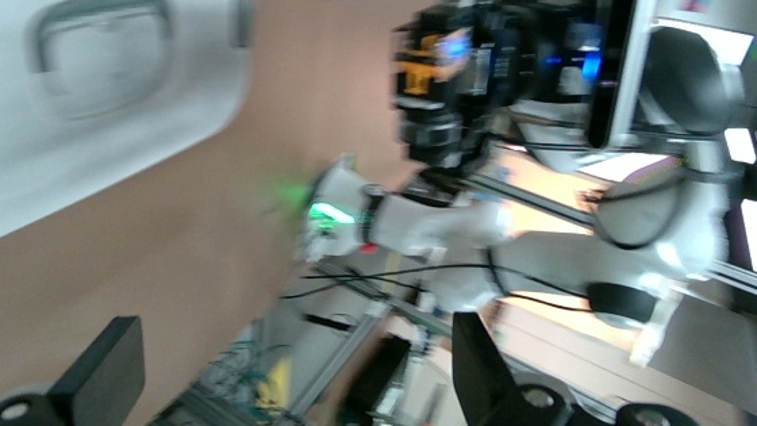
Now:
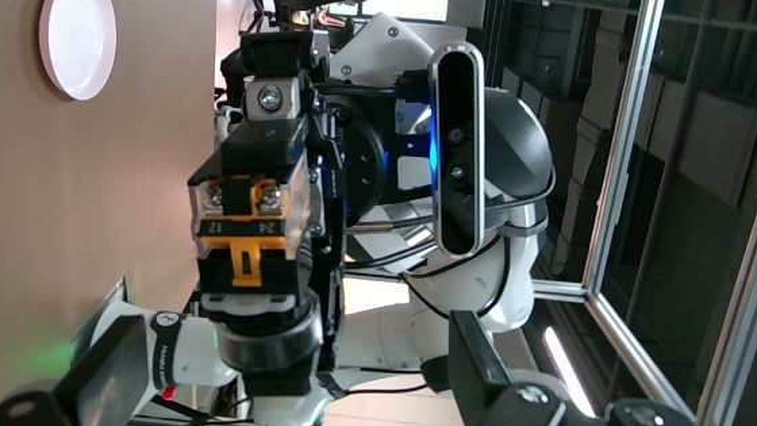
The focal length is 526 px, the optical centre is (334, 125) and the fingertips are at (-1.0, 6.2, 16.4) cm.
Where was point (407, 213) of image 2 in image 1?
[567, 115]
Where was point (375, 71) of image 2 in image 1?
out of view
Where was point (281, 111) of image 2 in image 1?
[456, 2]
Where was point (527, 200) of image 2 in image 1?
[699, 137]
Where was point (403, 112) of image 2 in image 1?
[576, 32]
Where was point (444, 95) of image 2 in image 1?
[612, 20]
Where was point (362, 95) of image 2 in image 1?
[543, 10]
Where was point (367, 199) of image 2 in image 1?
[522, 87]
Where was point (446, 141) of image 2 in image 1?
[606, 57]
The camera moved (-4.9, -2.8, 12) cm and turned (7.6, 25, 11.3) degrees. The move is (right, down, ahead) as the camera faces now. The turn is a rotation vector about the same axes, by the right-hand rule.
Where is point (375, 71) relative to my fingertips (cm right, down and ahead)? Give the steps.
Same point in image 1: out of view, so can't triangulate
Depth ≈ 30.6 cm
Right of the camera = (x - centre x) · depth / focal length = (375 - 334) · 30.6 / 526 = 2.4 cm
Down from the camera = (y - centre y) · depth / focal length = (71 - 125) · 30.6 / 526 = -3.1 cm
From the fingertips = (right, down, depth) - fingertips = (2.4, -3.1, 30.6) - (-1.0, 6.2, 16.4) = (3.4, -9.3, 14.2) cm
Between the fingers? no
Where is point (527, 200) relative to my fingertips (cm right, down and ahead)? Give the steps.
Same point in image 1: (699, 137)
Lens distortion: small
Without the rotation = (699, 137) rotated by (-7.6, -25, -11.3) degrees = (429, 160)
Parallax in x = 429 - 527 = -98 px
Pixels from centre = 429 - 334 = 95 px
Depth = (focal length · move right - pixels from centre · move ahead) / parallax = (526 · (-4.9) - 95 · 12) / (-98) = (-2577.4 - 1140) / (-98) = -3717.4 / (-98) = 37.9 cm
Right of the camera ≈ 14.1 cm
Down from the camera ≈ 5.5 cm
From the fingertips = (right, down, depth) - fingertips = (14.1, 5.5, 37.9) - (-1.0, 6.2, 16.4) = (15.1, -0.7, 21.5) cm
Between the fingers? no
